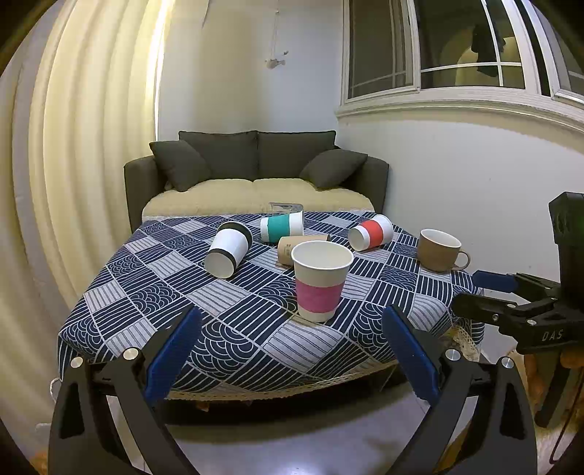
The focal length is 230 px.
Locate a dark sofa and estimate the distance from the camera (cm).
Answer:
[256, 164], 141.7 cm

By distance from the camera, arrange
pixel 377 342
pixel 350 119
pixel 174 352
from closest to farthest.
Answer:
pixel 174 352
pixel 377 342
pixel 350 119

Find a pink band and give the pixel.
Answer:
[320,297]

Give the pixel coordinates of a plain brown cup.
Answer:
(290, 248)

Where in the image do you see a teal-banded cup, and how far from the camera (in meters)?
(282,226), 0.473 meters

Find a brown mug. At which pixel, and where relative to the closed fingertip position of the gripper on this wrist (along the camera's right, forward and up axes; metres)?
[440, 250], offset (0.295, 0.252, 0.023)

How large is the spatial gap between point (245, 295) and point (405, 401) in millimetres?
590

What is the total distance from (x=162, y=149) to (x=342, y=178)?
958 millimetres

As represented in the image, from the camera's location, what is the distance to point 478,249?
0.61 meters

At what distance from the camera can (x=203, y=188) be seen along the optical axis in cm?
107.3

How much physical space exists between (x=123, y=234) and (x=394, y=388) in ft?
4.88

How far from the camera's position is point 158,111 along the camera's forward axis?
123.3 centimetres

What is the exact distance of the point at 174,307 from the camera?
0.28 meters

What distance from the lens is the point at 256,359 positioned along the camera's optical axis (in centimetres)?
24.0

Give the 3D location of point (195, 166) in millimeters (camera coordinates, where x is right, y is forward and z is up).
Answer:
(-551, 1128, 440)

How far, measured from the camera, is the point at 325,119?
1531mm

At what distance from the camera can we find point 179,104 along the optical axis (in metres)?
1.25

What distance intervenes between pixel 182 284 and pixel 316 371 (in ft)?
0.83

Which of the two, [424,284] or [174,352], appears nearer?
[174,352]

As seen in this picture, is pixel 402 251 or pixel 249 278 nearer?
pixel 249 278

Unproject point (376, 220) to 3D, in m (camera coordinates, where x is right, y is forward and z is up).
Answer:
(0.193, 0.492, 0.055)

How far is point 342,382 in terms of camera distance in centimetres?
30.8

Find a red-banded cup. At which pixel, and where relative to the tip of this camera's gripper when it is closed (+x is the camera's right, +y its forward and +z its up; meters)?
[371, 232], offset (0.170, 0.339, 0.062)
